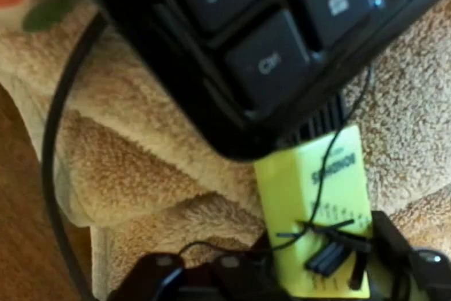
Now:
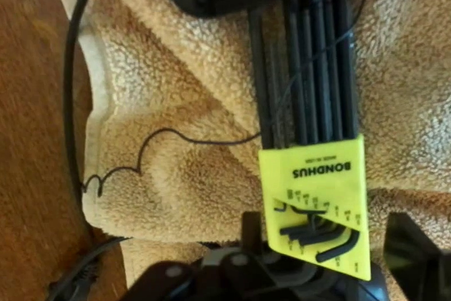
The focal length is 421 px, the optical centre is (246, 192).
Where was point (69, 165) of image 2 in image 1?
[56, 289]
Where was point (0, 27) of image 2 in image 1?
out of view
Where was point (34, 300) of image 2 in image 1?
out of view
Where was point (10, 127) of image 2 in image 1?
out of view
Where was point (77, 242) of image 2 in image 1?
out of view
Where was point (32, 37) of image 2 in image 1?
out of view
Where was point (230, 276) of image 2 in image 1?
on the gripper
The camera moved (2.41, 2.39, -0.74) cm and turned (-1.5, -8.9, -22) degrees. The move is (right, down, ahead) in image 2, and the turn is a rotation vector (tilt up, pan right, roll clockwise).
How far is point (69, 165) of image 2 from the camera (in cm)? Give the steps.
Match in image 1: (56, 289)
Lens distortion: small
Corrected for the turn = (56, 289) rotated by (1.5, 8.9, 22) degrees = (111, 211)
Parallax in y = 211 - 165 = 46 px
Pixels from centre = 211 - 192 = 19 px
Depth = (focal length * move down - pixels from centre * move ahead) / parallax = (421 * 2.39 - 19 * (-0.74)) / 46 = (1006.19 - (-14.06)) / 46 = 1020.25 / 46 = 22.2 cm
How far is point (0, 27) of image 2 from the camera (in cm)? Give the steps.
Match in image 1: out of view, so can't triangulate
Depth ~ 18.5 cm
